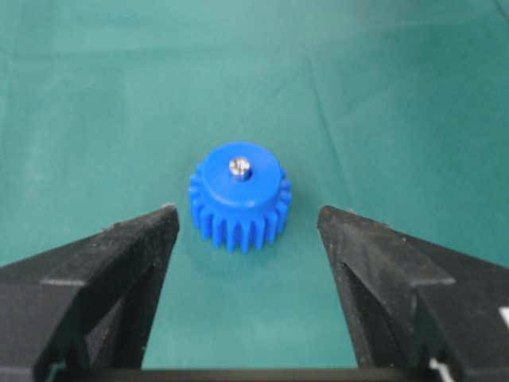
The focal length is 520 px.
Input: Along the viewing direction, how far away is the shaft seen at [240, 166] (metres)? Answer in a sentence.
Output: Seen from the camera, the shaft seen at [240, 166] lies at a depth of 0.306 metres.
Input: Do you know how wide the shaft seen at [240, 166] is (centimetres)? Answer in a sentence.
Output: Edge to edge, the shaft seen at [240, 166] spans 1.3 centimetres.
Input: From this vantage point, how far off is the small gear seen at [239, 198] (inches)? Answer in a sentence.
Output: The small gear seen at [239, 198] is at a depth of 11.8 inches.
